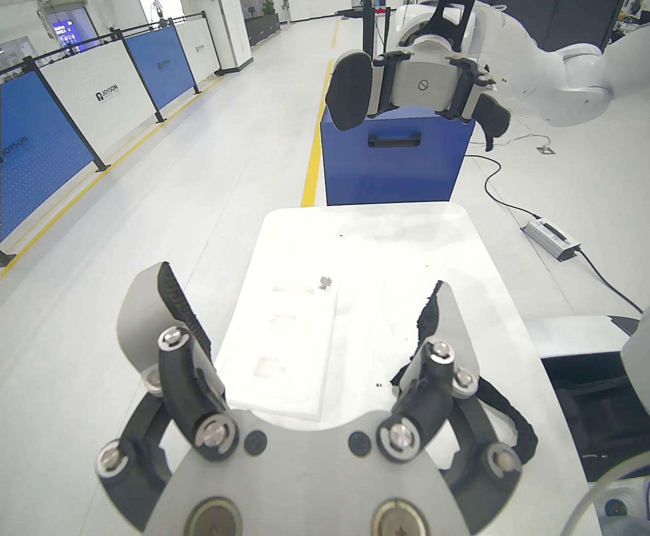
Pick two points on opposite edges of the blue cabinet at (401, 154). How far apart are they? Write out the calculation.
True span ≈ 40.3 cm
Endpoints: (322, 157), (465, 153)
Span in pixels = √((465 - 322)² + (157 - 153)²) = 143 px
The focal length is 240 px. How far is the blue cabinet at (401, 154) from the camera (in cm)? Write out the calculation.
Distance from the camera = focal length × true span / span in pixels = 240 × 40.3 / 143 = 67.6 cm
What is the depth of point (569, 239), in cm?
122.9
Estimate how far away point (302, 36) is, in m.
5.78
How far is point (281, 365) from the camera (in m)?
0.43
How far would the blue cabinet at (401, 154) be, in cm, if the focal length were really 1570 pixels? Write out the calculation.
Distance from the camera = focal length × true span / span in pixels = 1570 × 40.3 / 143 = 442.5 cm
